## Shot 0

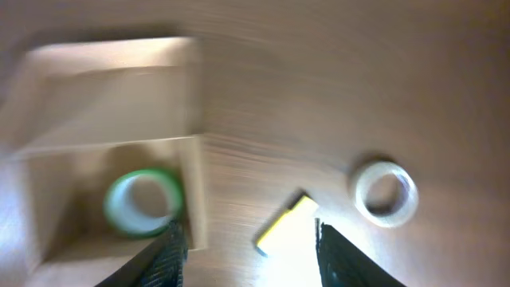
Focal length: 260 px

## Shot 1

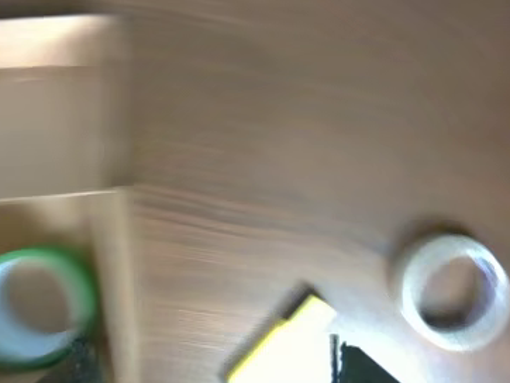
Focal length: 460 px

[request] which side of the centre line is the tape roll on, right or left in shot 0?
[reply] right
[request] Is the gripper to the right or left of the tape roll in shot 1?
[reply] left
